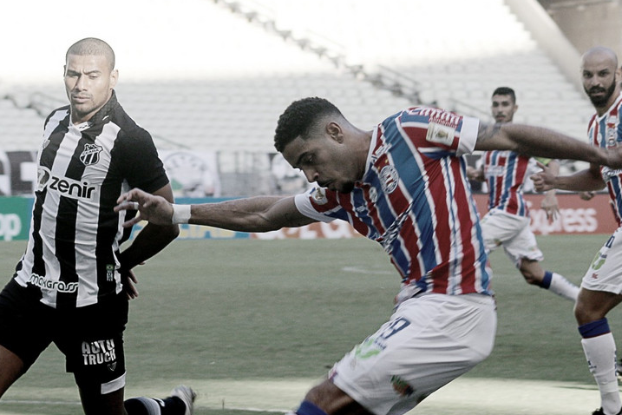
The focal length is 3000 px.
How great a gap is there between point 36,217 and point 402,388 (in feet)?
8.54

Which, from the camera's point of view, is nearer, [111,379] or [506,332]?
[111,379]

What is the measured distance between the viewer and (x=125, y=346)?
2452 centimetres

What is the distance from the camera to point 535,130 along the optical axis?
9.17 meters

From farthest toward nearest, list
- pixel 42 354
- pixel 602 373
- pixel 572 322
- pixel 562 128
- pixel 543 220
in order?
1. pixel 562 128
2. pixel 543 220
3. pixel 572 322
4. pixel 42 354
5. pixel 602 373

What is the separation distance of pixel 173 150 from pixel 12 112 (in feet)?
20.0

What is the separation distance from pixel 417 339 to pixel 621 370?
36.6ft

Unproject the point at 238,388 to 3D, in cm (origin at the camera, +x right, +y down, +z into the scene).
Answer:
(-47, 117, 1947)

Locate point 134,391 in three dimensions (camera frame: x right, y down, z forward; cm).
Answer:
(-113, 118, 1913)

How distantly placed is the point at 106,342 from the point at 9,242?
44.9m

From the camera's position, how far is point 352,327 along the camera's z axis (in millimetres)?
27573

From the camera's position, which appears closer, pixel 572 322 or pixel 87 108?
pixel 87 108

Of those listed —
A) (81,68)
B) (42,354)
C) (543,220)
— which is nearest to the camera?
(81,68)

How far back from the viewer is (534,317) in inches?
1152

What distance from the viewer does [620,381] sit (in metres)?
20.1

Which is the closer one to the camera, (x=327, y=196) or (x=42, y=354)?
(x=327, y=196)

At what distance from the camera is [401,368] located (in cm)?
894

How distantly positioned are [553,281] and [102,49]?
50.6ft

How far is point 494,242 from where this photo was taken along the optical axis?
26597 mm

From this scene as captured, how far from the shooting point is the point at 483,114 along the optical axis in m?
79.0

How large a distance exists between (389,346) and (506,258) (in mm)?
41608

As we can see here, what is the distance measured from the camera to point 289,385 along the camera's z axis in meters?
19.8

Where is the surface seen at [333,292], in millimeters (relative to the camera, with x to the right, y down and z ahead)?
(263, 985, 34967)
